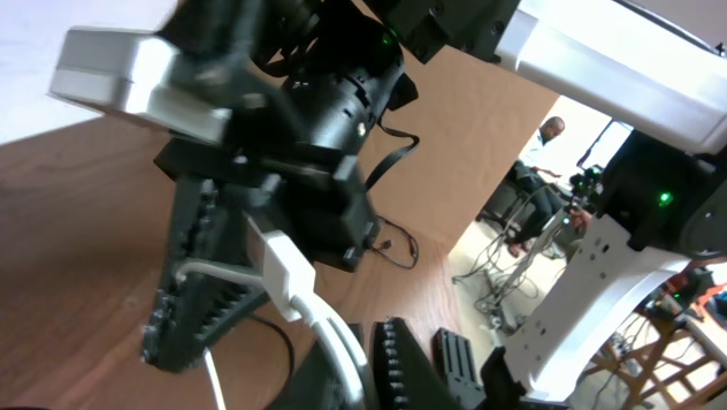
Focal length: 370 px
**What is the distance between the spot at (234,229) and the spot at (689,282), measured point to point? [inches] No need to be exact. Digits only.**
76

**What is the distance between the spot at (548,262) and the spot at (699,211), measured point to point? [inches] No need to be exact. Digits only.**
148

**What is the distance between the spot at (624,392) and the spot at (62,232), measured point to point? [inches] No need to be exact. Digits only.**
115

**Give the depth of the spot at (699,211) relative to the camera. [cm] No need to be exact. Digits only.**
25

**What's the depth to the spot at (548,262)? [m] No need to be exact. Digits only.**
3.63

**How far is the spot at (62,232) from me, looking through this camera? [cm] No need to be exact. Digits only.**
48

